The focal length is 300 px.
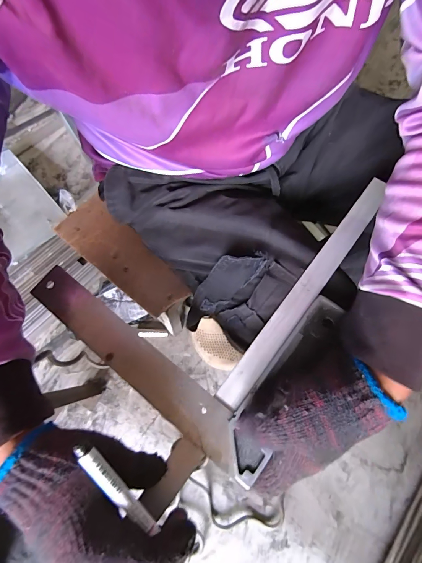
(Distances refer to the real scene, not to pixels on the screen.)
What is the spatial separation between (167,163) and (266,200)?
12.5 cm

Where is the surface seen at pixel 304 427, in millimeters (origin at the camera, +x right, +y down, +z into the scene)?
(67, 105, 215)

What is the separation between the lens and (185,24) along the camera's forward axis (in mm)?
194

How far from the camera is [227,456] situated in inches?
10.51

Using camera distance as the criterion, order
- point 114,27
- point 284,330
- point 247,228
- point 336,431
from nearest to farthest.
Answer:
point 114,27, point 336,431, point 284,330, point 247,228

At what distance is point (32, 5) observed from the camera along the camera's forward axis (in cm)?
15.7

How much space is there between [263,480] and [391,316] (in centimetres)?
17.6

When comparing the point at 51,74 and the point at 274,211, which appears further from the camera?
the point at 274,211

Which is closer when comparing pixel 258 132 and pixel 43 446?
pixel 43 446

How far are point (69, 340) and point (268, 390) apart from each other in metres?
0.586

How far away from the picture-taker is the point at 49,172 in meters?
0.868

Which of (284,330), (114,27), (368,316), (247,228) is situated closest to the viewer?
(114,27)

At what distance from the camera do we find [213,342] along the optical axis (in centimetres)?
68.5

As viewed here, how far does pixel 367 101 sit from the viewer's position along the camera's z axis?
0.407 m

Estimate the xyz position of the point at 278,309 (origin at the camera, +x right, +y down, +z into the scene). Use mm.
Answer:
(70, 30, 312)

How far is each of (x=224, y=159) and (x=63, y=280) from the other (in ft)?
0.742

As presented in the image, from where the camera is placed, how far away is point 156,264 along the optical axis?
54.4 cm

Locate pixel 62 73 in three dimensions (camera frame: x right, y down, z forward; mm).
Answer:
(-95, -133, 191)

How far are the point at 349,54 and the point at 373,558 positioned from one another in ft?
2.715

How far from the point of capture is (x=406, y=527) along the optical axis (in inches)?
23.49

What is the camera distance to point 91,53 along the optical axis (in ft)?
0.625

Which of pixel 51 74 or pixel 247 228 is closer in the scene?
pixel 51 74

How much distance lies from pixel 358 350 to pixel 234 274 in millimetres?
147
